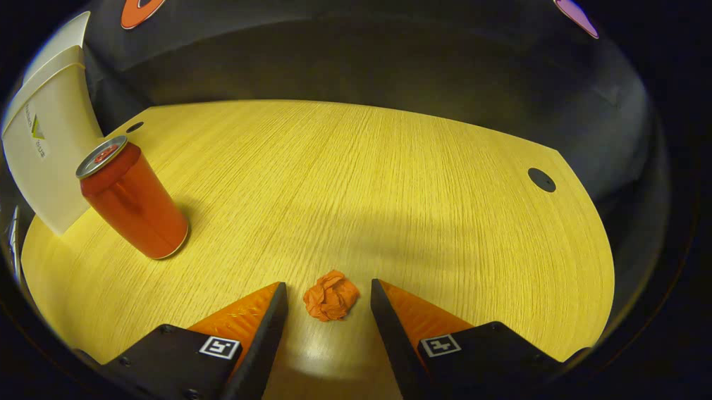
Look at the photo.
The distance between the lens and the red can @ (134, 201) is 10 cm.
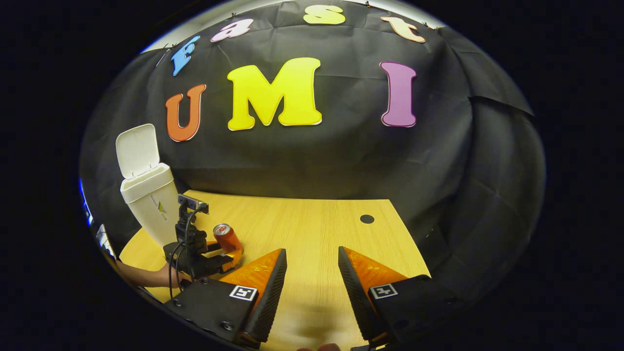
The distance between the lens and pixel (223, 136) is 54 cm.
